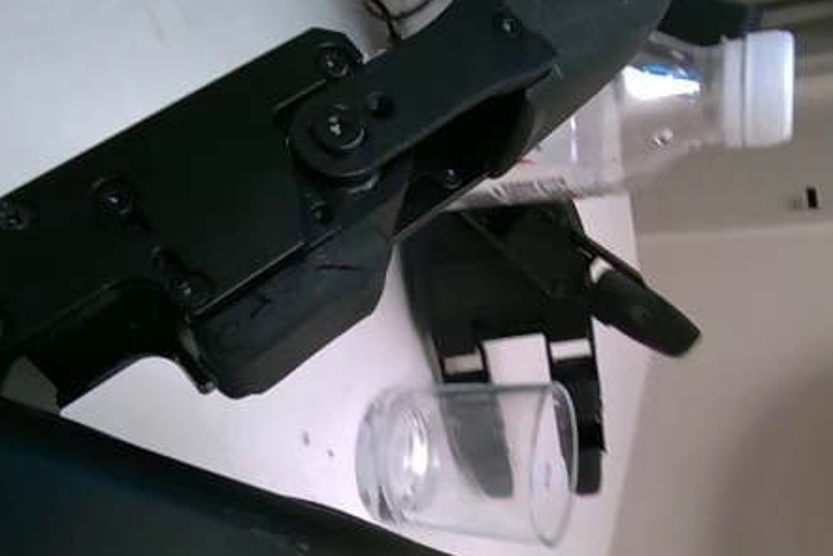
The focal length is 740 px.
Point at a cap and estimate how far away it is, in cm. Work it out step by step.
Position in the image: (760, 61)
Opposite edges: (757, 32), (757, 146)
Span in the image = 146 - 32 = 114 px
Physical span ≈ 3.2 cm
Distance from the camera = focal length × physical span / span in the image = 740 × 3.2 / 114 = 20.8 cm
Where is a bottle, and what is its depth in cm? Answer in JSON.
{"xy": [685, 97], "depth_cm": 21.9}
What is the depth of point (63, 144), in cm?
19.0
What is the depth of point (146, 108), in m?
0.21
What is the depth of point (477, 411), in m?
0.33
